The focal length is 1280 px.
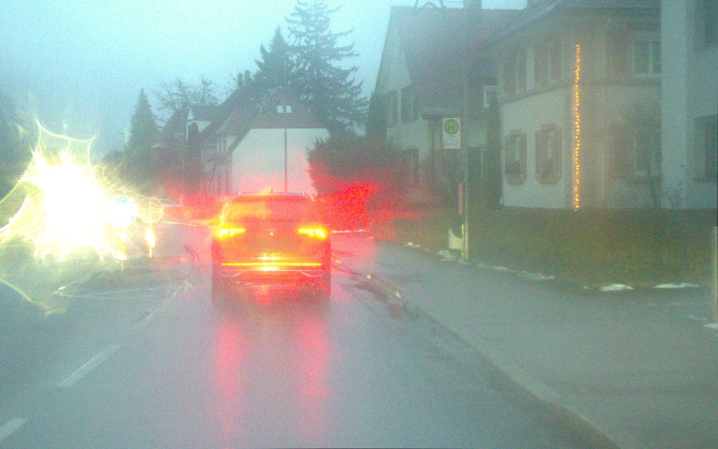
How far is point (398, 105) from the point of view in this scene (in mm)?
62192

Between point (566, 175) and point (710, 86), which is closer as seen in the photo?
point (710, 86)

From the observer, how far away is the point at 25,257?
2321cm

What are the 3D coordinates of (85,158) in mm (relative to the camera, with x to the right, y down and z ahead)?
(-4959, -1123, 23464)

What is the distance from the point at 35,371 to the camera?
1101 centimetres

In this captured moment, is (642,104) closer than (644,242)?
No

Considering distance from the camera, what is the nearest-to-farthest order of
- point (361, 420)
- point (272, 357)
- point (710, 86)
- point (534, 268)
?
point (361, 420), point (272, 357), point (534, 268), point (710, 86)

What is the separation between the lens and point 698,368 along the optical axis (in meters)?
10.8

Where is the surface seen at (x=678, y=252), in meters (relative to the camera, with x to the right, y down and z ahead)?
(4.79, 0.47, 19.03)

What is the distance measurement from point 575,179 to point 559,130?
102 inches

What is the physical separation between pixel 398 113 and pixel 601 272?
143 ft

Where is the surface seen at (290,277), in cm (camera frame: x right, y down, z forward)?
(-95, 81, 1832)

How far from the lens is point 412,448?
25.9 feet

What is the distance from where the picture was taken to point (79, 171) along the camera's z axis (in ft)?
77.1

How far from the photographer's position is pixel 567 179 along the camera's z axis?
3746 centimetres

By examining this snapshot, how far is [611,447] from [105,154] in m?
17.2

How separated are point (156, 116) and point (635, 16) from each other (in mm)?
17410

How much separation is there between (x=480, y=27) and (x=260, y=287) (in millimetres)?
42851

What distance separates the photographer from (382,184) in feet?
173

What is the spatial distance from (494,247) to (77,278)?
8638 mm

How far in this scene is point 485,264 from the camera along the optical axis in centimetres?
2641

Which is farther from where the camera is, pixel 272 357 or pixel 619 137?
pixel 619 137

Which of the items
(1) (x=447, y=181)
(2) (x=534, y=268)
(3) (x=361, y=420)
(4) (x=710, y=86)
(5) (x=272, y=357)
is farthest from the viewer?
(1) (x=447, y=181)
